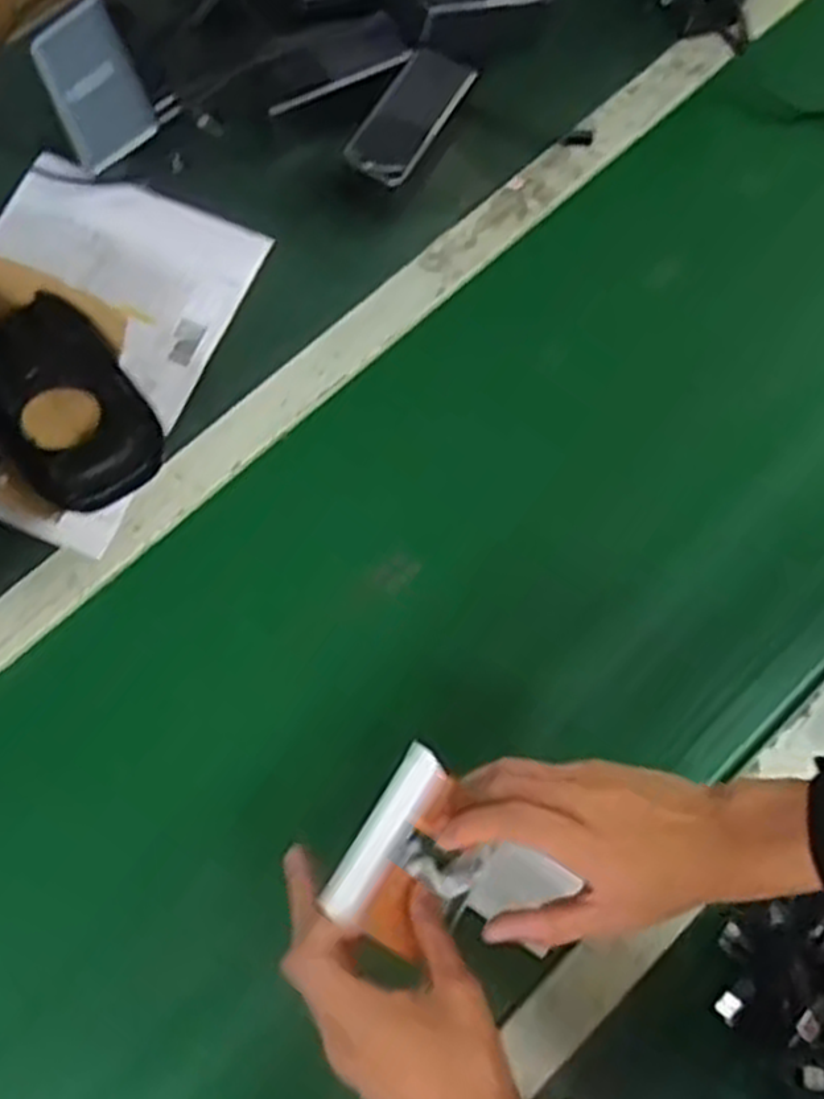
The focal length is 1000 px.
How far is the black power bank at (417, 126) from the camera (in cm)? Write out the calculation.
Edge pixels: (449, 57), (365, 176)
True size ≈ 11.5 cm
Size in the image = √((449 − 365)² + (176 − 57)²) = 146 px
Distance = focal length × true size / size in the image = 1000 × 11.5 / 146 = 78.8 cm
